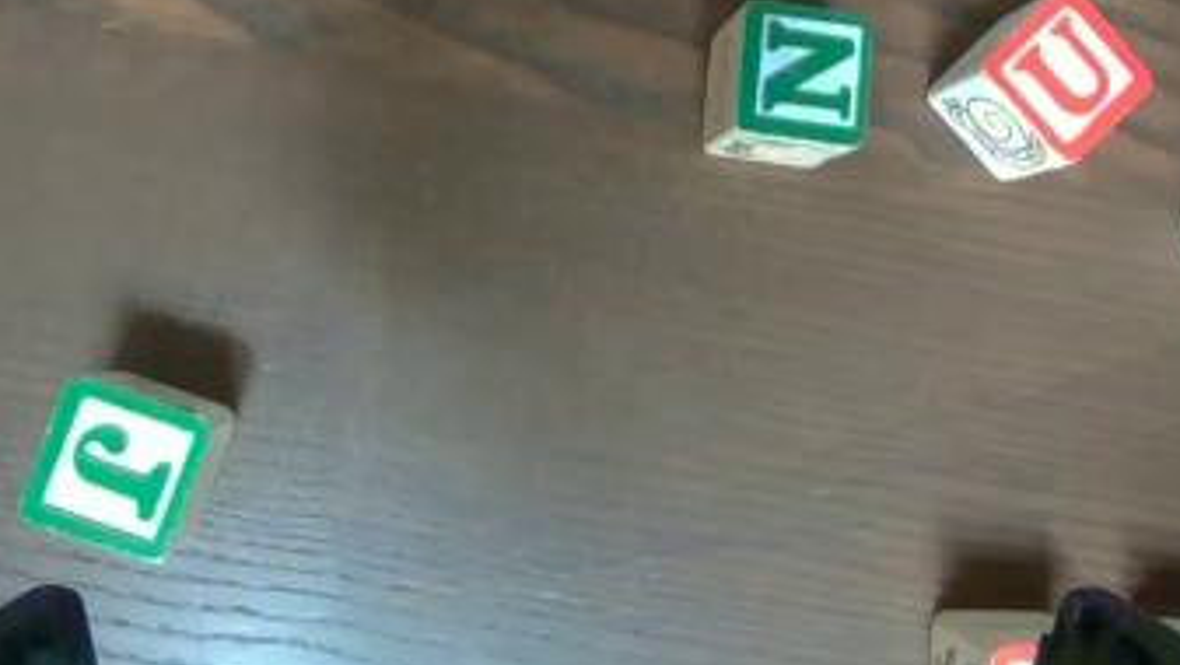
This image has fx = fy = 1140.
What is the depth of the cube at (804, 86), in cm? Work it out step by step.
Physical span ~ 3.5 cm
Endpoints: (708, 77), (868, 93)
Span in pixels = sqrt((868 - 708)**2 + (93 - 77)**2) = 161 px
Distance from the camera = focal length * physical span / span in pixels = 1140 * 3.5 / 161 = 24.8 cm
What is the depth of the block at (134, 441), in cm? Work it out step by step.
Physical span ~ 3.2 cm
Endpoints: (100, 544), (154, 385)
Span in pixels = sqrt((154 - 100)**2 + (544 - 385)**2) = 168 px
Distance from the camera = focal length * physical span / span in pixels = 1140 * 3.2 / 168 = 21.7 cm
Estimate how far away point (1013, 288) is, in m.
0.278
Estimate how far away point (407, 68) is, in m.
0.265
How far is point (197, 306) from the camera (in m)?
0.256
